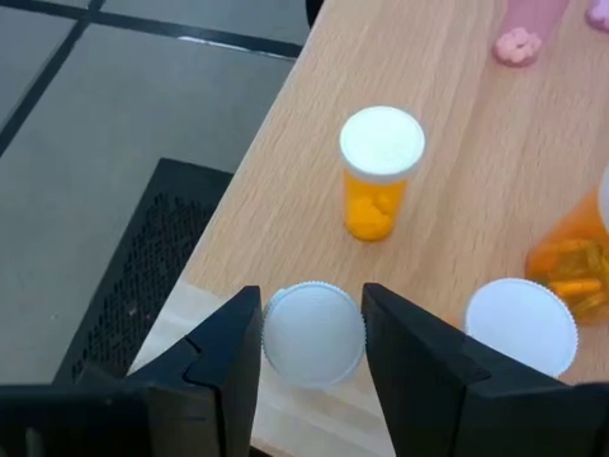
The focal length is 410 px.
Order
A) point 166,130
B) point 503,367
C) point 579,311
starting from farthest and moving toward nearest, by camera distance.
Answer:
1. point 166,130
2. point 579,311
3. point 503,367

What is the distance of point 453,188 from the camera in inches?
7.53

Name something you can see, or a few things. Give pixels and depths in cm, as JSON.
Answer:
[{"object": "small orange bottle", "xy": [379, 172], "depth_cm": 13.0}, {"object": "white-capped bottle", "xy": [314, 333], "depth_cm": 10.1}]

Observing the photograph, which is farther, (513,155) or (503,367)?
(513,155)

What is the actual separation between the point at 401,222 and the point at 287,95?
92 millimetres

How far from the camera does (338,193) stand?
0.641 feet

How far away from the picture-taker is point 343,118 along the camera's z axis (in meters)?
0.211

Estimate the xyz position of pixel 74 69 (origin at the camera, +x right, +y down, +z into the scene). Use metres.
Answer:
(-0.961, -0.664, 1.637)

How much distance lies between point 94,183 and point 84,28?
2.697 feet

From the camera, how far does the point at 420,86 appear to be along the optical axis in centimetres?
21.5

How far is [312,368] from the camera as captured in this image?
0.099 m

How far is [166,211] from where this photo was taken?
683mm

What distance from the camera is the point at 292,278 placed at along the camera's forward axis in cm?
18.0

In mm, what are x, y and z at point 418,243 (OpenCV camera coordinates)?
(49, 6, 183)

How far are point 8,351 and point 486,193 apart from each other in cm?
146.0

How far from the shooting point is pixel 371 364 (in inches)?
3.91

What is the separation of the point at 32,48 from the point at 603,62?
6.986 feet

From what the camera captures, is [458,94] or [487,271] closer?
[487,271]
